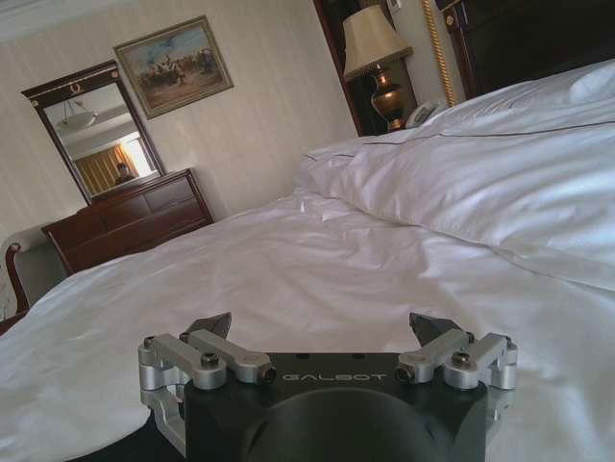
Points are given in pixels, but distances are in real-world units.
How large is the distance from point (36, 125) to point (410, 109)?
2.919 metres

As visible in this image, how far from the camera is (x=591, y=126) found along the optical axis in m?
0.426

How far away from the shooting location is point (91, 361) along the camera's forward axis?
24.23 inches

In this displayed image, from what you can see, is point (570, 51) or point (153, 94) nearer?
point (570, 51)

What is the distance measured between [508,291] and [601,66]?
1.135 meters

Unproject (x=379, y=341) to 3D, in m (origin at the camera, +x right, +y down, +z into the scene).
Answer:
(0.077, 0.110, 0.388)

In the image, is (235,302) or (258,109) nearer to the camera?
(235,302)

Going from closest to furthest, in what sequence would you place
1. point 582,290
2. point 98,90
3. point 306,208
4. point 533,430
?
point 533,430
point 582,290
point 306,208
point 98,90

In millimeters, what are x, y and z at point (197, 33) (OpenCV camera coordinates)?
(-897, -1699, 3156)

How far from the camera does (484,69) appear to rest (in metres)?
1.733

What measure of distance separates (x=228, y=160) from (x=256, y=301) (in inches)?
117.23

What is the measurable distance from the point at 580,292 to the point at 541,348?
0.089 meters

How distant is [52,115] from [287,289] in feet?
10.798

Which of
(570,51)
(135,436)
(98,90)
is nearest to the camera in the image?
(135,436)

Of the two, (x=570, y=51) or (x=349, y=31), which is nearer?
(x=570, y=51)

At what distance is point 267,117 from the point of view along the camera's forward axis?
3.413 meters

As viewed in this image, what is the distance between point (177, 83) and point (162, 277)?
273.8 cm

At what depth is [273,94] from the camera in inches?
133.29

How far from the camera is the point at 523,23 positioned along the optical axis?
4.771 ft

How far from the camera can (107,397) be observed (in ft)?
1.626

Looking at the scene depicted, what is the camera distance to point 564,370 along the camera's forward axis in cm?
26.4

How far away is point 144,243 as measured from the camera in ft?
9.659

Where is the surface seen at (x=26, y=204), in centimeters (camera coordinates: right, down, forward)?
(-230.7, -25.2, 310.7)
